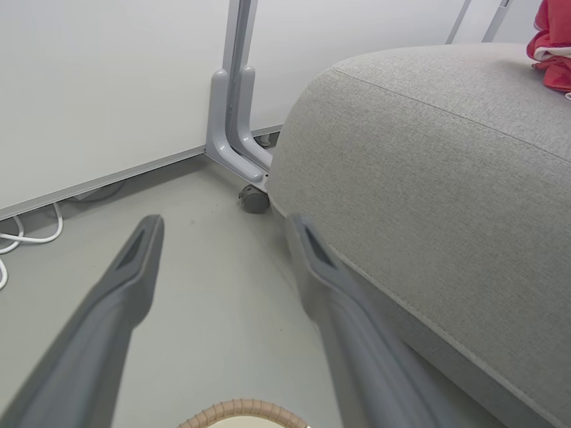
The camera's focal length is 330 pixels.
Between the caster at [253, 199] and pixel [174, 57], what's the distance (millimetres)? Roughly 306 millimetres in a straight line.
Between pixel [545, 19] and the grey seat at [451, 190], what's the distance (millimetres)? Roughly 238 millimetres in a straight line.
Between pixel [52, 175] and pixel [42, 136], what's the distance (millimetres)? Roughly 69 millimetres in a straight line.
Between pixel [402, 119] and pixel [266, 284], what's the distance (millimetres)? Roughly 325 millimetres in a straight line.
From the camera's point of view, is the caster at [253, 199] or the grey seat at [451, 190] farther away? That's the caster.
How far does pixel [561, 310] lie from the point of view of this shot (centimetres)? Approximately 31.1 centimetres.
